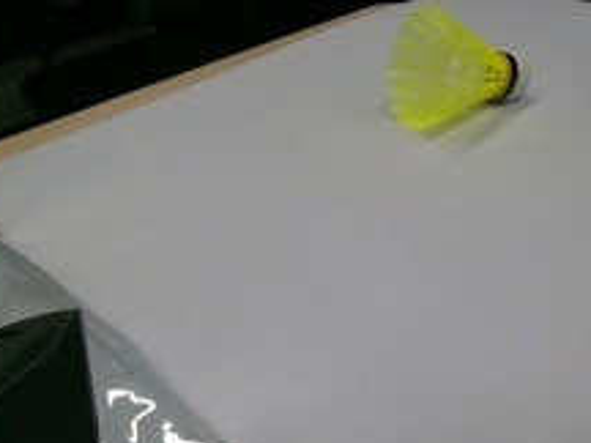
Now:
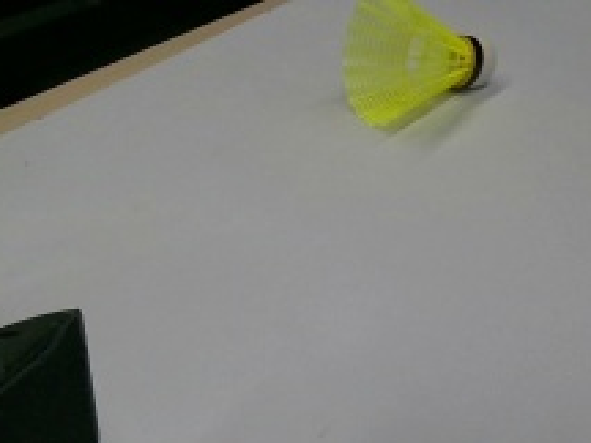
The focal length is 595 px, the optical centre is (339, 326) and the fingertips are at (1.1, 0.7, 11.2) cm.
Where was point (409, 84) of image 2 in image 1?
[448, 95]
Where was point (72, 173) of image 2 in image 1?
[138, 164]
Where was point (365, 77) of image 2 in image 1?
[407, 88]
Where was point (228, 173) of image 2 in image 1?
[279, 168]
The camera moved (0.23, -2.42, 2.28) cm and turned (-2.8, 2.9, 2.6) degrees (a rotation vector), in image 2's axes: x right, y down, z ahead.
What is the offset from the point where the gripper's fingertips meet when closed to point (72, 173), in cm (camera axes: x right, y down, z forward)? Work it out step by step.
In image 1: (138, 164)
Lens distortion: small
Without the rotation = (138, 164) rotated by (2.8, -2.9, -2.6) degrees = (93, 139)
Disparity in y = 139 − 173 = -34 px
Pixels from centre = 139 − 326 = -187 px
Depth = (focal length × move down − pixels from centre × move ahead) ÷ disparity = (595 × (-2.42) − (-187) × 2.28) ÷ (-34) = (-1439.9 − (-426.36)) ÷ (-34) = -1013.54 ÷ (-34) = 29.8 cm
Right of the camera = (x − centre x) × depth ÷ focal length = (72 − 339) × 29.8 ÷ 595 = -13.4 cm
Down from the camera = (y − centre y) × depth ÷ focal length = (173 − 326) × 29.8 ÷ 595 = -7.7 cm
From the fingertips = (right, down, depth) − fingertips = (-13.4, -7.7, 29.8) − (1.1, 0.7, 11.2) = (-14.5, -8.4, 18.6) cm
Would the fingertips close on that exact spot? no
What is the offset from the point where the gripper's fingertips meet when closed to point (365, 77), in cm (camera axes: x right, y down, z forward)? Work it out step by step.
In image 1: (407, 88)
Lens distortion: small
Without the rotation = (407, 88) rotated by (2.8, -2.9, -2.6) degrees = (366, 52)
Disparity in y = 52 − 77 = -25 px
Pixels from centre = 52 − 326 = -274 px
Depth = (focal length × move down − pixels from centre × move ahead) ÷ disparity = (595 × (-2.42) − (-274) × 2.28) ÷ (-25) = (-1439.9 − (-624.72)) ÷ (-25) = -815.18 ÷ (-25) = 32.6 cm
Right of the camera = (x − centre x) × depth ÷ focal length = (365 − 339) × 32.6 ÷ 595 = 1.4 cm
Down from the camera = (y − centre y) × depth ÷ focal length = (77 − 326) × 32.6 ÷ 595 = -13.6 cm
From the fingertips = (right, down, depth) − fingertips = (1.4, -13.6, 32.6) − (1.1, 0.7, 11.2) = (0.3, -14.3, 21.4) cm
Would the fingertips close on that exact spot? no
